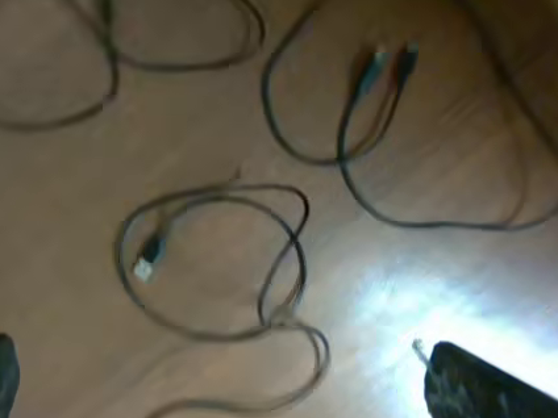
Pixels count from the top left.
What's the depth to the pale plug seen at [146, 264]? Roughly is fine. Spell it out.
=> Three hundred thirty-six millimetres.
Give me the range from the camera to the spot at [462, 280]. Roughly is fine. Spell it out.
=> Four hundred three millimetres.
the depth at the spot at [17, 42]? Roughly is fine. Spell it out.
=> Three hundred twelve millimetres.
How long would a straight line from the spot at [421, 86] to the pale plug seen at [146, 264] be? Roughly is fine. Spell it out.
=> Two hundred eighty-three millimetres.
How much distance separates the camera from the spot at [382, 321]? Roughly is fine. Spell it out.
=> Three hundred eighty-five millimetres.
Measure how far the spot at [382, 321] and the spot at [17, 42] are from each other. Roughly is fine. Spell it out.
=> Three hundred eighty-one millimetres.
